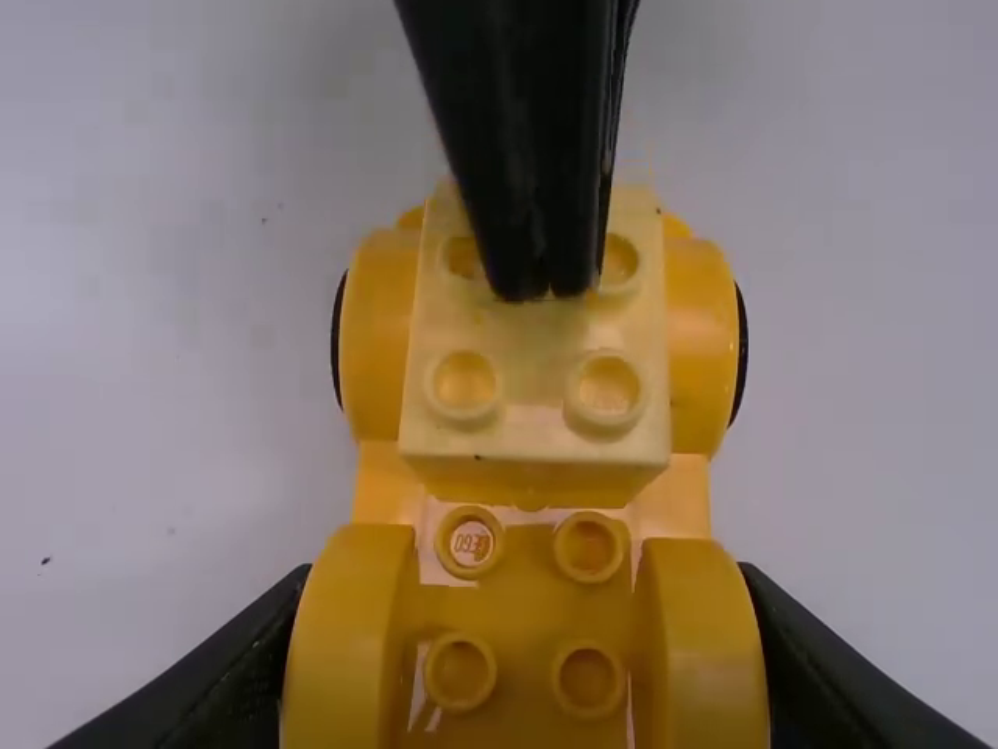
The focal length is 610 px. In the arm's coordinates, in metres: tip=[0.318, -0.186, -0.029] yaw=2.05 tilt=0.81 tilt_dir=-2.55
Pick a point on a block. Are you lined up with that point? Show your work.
Block: at (541, 397)
Spot straight below the gripper: (521, 601)
Offset right in the picture ≈ 0.007 m
Offset up in the picture ≈ 0.022 m
Picture right, in the arm's axes = (cos(yaw), sin(yaw)) = (cos(2.05), sin(2.05)) = (-0.461, 0.887)
Picture up, in the arm's axes = (-sin(yaw), cos(yaw)) = (-0.887, -0.461)
Move = offset right * picture right + offset up * picture up = 0.007 * (-0.461, 0.887) + 0.022 * (-0.887, -0.461) = (-0.023, -0.004) m
New position = tip + move = (0.318, -0.186) + (-0.023, -0.004) = (0.295, -0.190) m
Length of the move = sqrt((-0.023)^2 + (-0.004)^2) = 0.023 m
Lined up (within 0.02 m)? 0.023 >= 0.02, so no
